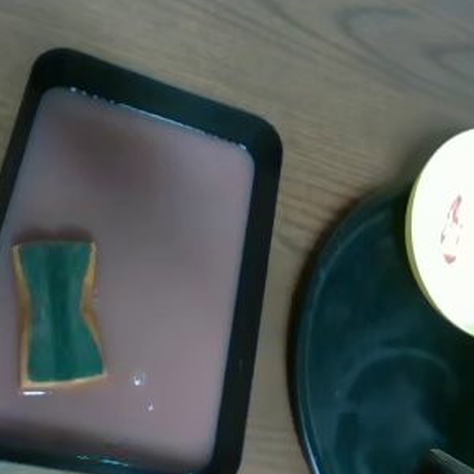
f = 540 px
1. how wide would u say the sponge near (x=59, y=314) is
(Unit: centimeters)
4.4 cm
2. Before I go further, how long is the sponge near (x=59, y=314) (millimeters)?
90 mm
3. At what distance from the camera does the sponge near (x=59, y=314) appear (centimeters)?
33.1 cm
